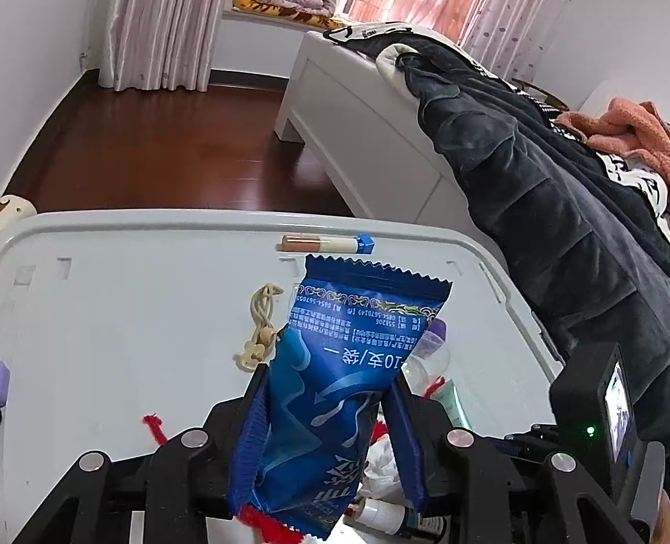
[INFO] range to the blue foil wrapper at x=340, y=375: 9.8cm
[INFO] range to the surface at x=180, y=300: 27.9cm
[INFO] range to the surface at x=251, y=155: 126.8cm
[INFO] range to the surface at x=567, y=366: 15.7cm
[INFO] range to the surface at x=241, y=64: 163.9cm
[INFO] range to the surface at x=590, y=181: 54.3cm
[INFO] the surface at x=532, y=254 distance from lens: 46.7cm
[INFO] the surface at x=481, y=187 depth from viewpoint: 52.9cm
